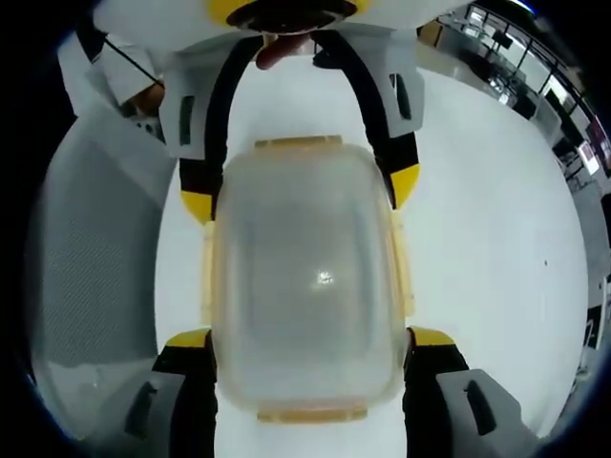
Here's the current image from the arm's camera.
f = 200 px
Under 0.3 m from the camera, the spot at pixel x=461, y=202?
Yes.
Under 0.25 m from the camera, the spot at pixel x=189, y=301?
Yes.
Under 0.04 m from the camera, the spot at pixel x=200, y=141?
No.
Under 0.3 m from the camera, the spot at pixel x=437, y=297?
Yes.
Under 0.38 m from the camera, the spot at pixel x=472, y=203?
Yes.
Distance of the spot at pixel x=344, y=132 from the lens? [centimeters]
Approximately 22.8 cm.
